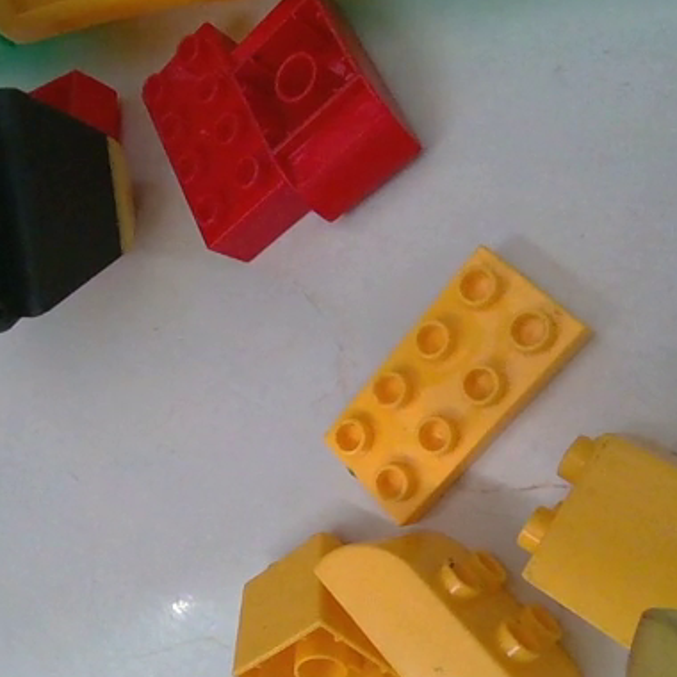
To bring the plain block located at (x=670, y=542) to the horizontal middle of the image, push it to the left.
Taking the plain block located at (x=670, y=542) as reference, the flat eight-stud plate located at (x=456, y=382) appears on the left side in the photo.
